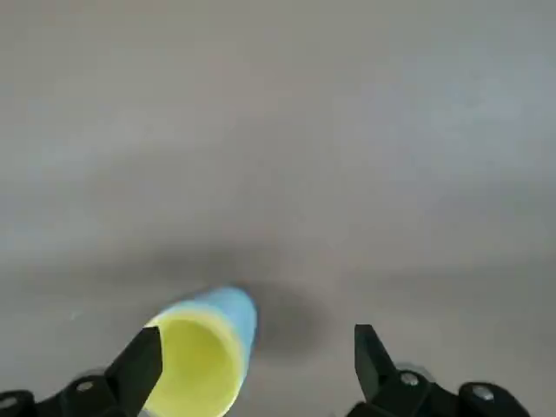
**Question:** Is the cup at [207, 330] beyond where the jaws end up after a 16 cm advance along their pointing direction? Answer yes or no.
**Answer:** No.

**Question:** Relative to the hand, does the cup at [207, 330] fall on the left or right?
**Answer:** It's left for the cup at [207, 330].

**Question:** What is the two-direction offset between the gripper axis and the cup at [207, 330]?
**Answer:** It's 4.3 cm left and 4.0 cm down in the gripper's frame.

